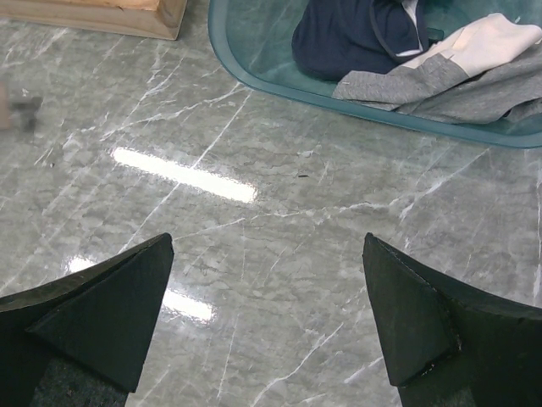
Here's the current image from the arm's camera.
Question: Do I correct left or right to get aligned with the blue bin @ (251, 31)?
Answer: From what I can see, left.

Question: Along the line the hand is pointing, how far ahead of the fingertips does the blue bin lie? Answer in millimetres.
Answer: Looks like 330 mm.

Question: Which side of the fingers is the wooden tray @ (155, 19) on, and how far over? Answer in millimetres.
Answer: Approximately 133 mm to the left.

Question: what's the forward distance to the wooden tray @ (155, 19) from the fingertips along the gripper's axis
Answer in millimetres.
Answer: The wooden tray @ (155, 19) is 309 mm ahead.

